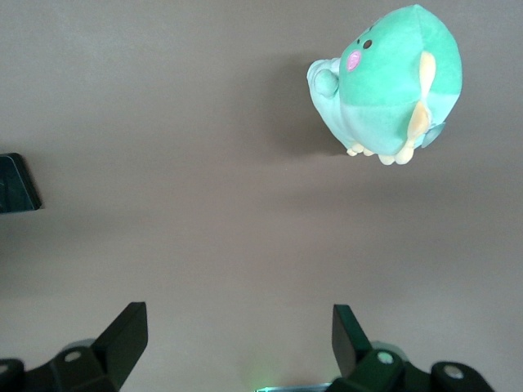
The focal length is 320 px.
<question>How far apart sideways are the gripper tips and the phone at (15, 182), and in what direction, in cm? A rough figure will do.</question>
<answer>left 33</answer>
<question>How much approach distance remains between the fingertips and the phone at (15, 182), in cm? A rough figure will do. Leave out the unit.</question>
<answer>28</answer>
